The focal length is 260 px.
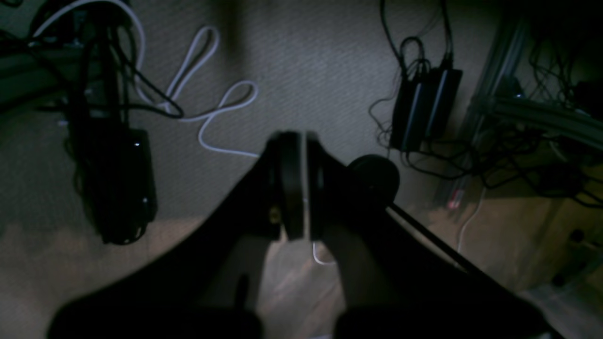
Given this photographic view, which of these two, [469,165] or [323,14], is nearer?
[323,14]

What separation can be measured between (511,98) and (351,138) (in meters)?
0.464

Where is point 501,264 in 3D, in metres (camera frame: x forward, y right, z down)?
(1.126, 0.874, 0.418)

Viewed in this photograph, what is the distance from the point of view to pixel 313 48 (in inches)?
20.20

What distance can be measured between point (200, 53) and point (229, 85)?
70 millimetres

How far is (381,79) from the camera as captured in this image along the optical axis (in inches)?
23.24

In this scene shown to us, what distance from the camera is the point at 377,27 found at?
540 mm

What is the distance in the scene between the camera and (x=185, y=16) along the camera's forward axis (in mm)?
422

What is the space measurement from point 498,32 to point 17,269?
1.197 m

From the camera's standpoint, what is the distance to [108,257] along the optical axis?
0.536 m

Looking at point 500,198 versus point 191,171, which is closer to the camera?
point 191,171

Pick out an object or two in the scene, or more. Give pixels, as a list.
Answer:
- looping white cable (218, 112)

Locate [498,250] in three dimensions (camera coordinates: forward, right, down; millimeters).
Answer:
(1065, 814, 334)

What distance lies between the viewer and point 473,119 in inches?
28.86

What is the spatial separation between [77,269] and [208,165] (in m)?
0.343

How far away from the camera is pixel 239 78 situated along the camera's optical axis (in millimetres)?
487

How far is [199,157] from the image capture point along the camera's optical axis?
0.520 meters

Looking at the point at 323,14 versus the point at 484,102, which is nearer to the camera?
the point at 323,14
